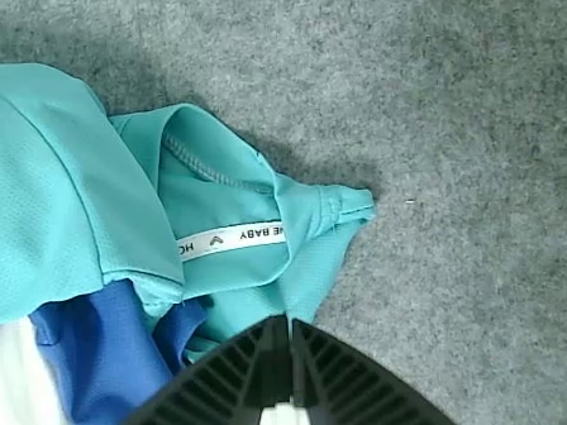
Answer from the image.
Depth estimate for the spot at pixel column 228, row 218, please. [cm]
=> 24.3 centimeters, roughly.
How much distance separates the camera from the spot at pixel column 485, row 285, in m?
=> Close to 0.249 meters.
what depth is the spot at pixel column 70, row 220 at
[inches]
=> Its depth is about 7.5 inches.
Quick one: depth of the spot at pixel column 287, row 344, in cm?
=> Maybe 12.2 centimeters.
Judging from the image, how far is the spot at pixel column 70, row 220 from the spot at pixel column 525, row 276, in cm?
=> Roughly 18.6 centimeters.
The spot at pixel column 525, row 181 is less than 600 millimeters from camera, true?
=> Yes.
